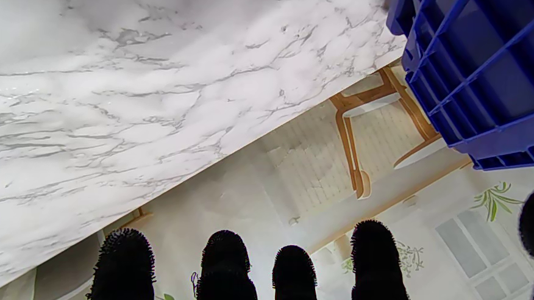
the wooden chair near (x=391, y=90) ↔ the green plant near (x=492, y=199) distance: 26.2 centimetres
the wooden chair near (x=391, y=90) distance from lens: 61.8 centimetres
